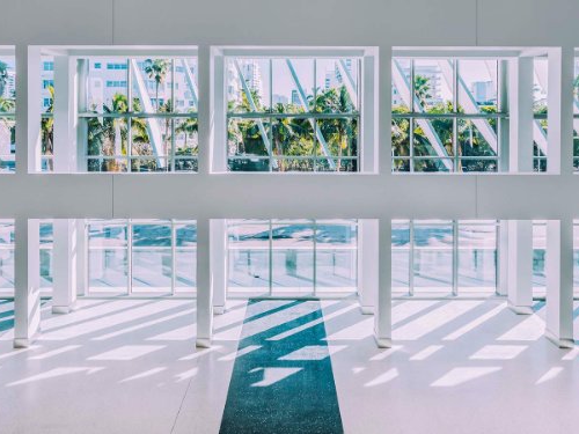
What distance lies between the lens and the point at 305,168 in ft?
53.9

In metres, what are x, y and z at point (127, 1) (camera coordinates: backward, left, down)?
(-10.75, 3.10, -4.14)

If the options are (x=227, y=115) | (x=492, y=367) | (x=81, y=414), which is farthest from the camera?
(x=227, y=115)

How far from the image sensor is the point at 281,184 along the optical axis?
35.9 feet

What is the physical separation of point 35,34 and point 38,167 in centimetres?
259

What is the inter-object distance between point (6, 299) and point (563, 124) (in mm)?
14205

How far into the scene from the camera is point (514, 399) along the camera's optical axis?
27.6 ft

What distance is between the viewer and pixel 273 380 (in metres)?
9.23

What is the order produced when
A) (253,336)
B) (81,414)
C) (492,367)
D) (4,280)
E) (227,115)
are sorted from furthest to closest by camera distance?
(4,280), (227,115), (253,336), (492,367), (81,414)

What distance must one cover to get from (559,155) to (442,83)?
24.5ft

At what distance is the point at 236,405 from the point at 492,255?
1977 cm

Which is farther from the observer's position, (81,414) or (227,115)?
(227,115)

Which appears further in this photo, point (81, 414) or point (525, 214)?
point (525, 214)

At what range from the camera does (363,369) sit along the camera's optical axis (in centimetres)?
971

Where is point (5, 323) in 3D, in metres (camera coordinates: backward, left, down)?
(-12.63, 6.40, 2.40)

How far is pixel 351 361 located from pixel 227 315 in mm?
4193

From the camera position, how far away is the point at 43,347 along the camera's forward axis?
11.0 metres

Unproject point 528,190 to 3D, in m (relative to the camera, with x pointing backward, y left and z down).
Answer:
(-10.94, -4.70, -0.52)

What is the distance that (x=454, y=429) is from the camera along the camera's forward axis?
24.3 feet

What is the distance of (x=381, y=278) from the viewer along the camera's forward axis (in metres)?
10.9

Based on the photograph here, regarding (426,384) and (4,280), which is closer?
(426,384)

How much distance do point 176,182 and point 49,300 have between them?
22.1ft

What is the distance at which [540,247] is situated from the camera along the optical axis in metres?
26.5
